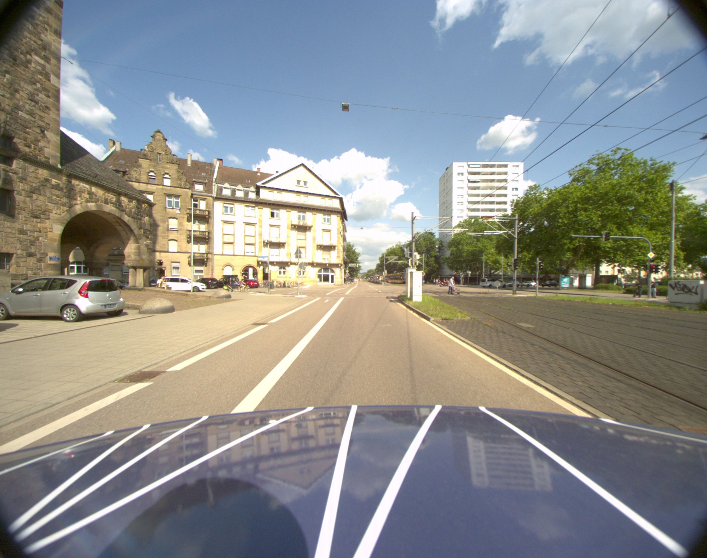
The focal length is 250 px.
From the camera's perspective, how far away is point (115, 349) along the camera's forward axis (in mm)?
6076

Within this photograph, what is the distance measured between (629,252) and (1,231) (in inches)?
2484

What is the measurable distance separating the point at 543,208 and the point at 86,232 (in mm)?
53624

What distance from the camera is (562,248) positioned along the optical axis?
3519 centimetres

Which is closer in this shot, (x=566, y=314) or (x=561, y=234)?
(x=566, y=314)

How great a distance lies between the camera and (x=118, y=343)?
6.62 meters

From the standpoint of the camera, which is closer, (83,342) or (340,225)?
(83,342)

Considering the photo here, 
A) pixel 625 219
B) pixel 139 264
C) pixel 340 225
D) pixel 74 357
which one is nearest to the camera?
pixel 74 357

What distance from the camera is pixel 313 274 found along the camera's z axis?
4947 cm

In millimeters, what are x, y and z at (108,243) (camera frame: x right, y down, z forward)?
(-16639, -2577, 16795)

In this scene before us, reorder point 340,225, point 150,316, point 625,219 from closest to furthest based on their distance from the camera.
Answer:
1. point 150,316
2. point 625,219
3. point 340,225

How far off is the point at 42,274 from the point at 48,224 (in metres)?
2.44

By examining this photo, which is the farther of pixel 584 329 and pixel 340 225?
pixel 340 225

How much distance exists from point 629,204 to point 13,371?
52.2 m

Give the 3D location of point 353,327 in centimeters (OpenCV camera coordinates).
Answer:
(-4, 160, 866)

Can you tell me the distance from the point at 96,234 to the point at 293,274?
31.8 m

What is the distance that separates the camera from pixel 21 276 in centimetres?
1092

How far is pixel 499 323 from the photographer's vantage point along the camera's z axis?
8645 mm

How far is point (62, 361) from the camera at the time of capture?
5192mm

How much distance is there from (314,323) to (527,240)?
147ft

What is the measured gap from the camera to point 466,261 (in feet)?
250

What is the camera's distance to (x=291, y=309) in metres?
14.6

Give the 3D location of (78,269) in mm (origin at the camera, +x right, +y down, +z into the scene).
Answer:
(-40082, -1817, 36000)
